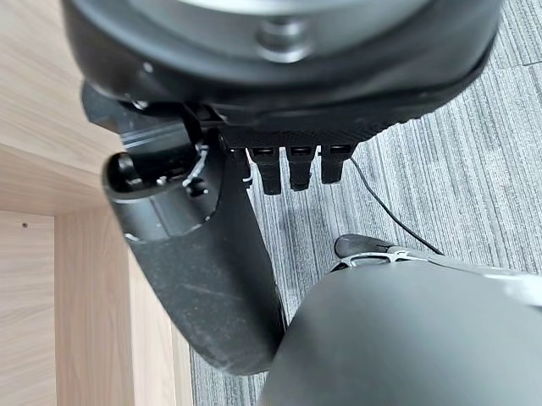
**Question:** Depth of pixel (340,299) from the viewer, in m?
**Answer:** 0.121 metres

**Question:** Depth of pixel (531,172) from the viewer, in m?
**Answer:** 0.516 metres

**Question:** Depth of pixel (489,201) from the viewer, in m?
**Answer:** 0.529 metres

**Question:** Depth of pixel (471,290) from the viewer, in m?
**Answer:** 0.120 metres

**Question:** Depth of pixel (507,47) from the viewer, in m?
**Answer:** 0.568 metres

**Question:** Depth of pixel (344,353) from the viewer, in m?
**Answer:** 0.088 metres

